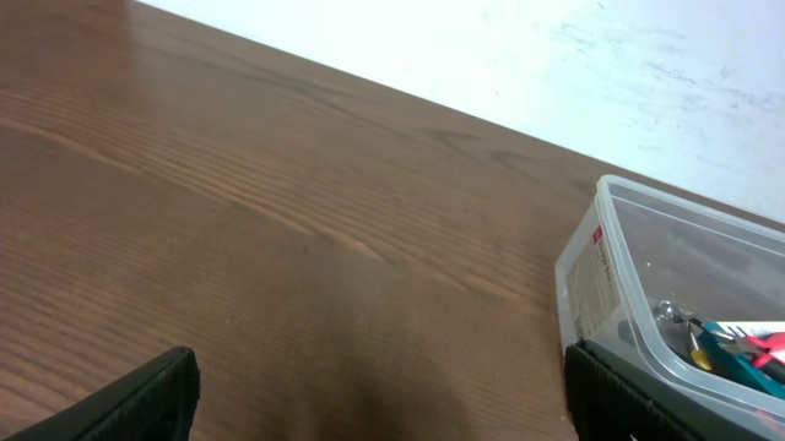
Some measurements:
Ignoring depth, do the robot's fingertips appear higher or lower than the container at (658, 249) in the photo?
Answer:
lower
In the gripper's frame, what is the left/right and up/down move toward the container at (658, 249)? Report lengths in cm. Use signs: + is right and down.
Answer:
(24, 11)
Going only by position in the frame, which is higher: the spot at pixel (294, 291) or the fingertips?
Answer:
the spot at pixel (294, 291)
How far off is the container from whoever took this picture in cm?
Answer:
35
